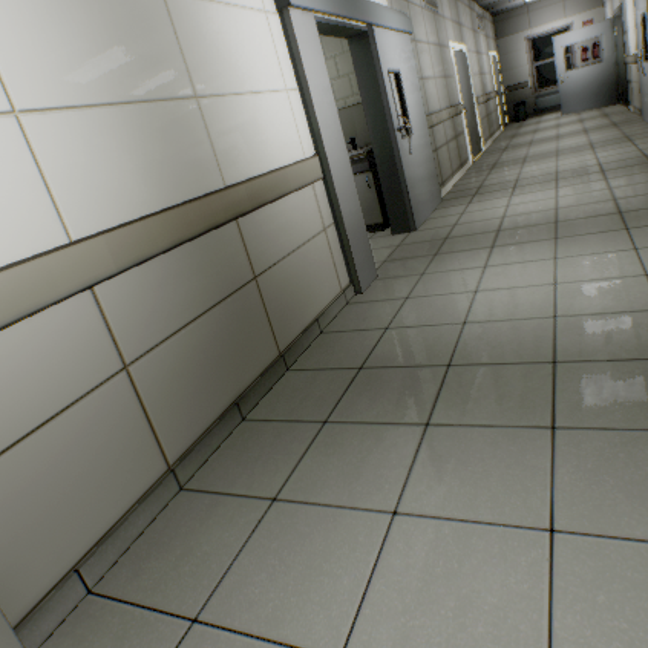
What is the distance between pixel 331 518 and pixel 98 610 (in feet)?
2.71

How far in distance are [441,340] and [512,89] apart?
51.5ft

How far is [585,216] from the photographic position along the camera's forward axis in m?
4.23

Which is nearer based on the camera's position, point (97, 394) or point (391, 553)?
point (391, 553)

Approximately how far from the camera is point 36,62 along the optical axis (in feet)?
5.63

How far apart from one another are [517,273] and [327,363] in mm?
1566

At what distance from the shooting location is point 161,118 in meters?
2.24

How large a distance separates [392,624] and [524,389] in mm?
1178

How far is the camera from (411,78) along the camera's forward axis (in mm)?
5673

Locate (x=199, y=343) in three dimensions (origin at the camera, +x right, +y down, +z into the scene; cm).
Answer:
(-60, 9, 239)

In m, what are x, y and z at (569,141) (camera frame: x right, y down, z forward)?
(4.43, -3.31, 8.54)

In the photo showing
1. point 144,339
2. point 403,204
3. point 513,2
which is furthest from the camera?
point 513,2

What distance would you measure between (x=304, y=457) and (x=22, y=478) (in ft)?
3.42

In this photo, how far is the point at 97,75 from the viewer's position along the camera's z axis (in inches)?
76.3

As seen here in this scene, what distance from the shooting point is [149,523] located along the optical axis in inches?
81.0

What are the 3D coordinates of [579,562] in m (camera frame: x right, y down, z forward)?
(0.71, 0.65, 1.40)

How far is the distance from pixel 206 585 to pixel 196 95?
2.19 m

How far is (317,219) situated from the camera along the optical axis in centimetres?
353

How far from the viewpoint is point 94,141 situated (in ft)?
6.29

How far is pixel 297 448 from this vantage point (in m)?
2.26

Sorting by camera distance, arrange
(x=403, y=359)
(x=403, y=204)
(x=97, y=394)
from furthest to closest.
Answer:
(x=403, y=204)
(x=403, y=359)
(x=97, y=394)

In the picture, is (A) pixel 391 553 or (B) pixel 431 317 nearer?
(A) pixel 391 553

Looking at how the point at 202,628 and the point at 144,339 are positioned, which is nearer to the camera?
the point at 202,628
